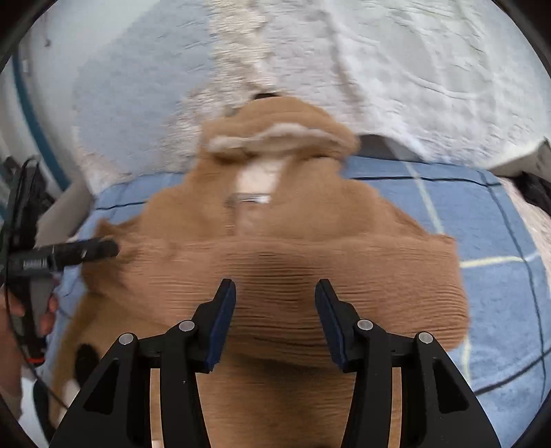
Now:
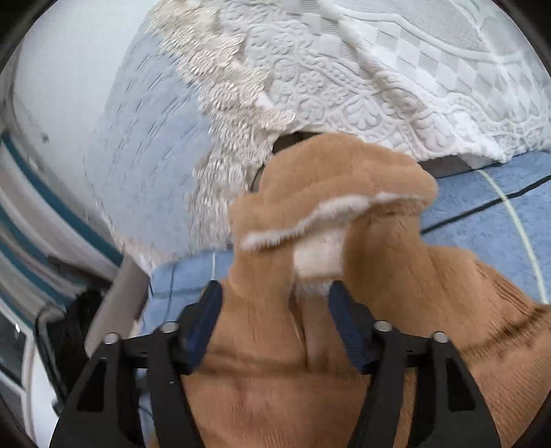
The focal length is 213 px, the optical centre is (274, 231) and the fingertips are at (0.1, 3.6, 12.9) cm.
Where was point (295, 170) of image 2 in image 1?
[263, 107]
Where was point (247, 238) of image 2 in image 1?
[215, 141]
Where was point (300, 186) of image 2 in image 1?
[263, 113]
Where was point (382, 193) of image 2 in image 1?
[317, 129]
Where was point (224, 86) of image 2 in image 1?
[237, 46]
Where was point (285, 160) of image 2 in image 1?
[257, 103]
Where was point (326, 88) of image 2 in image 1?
[306, 71]
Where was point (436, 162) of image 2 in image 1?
[366, 141]
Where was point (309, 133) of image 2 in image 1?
[281, 95]
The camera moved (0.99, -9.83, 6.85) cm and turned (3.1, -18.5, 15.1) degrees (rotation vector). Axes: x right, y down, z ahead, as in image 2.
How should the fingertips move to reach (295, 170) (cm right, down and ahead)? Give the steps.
Same point in image 1: (263, 107)
Lens distortion: too large to triangulate
Depth ≈ 16.4 cm
Right of the camera = (x − centre x) × depth ÷ focal length = (295 − 274) × 16.4 ÷ 213 = 1.6 cm
Down from the camera = (y − centre y) × depth ÷ focal length = (170 − 231) × 16.4 ÷ 213 = -4.7 cm
Offset = (right, down, depth) − fingertips = (1.6, -4.7, 16.4) − (0.1, 3.6, 12.9) = (1.5, -8.3, 3.5) cm
Between the fingers? no
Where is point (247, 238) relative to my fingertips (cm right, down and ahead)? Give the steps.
Same point in image 1: (215, 141)
Lens distortion: too large to triangulate
Depth ≈ 19.7 cm
Right of the camera = (x − centre x) × depth ÷ focal length = (247 − 274) × 19.7 ÷ 213 = -2.5 cm
Down from the camera = (y − centre y) × depth ÷ focal length = (238 − 231) × 19.7 ÷ 213 = 0.6 cm
Offset = (right, down, depth) − fingertips = (-2.5, 0.6, 19.7) − (0.1, 3.6, 12.9) = (-2.6, -3.0, 6.8) cm
Between the fingers? no
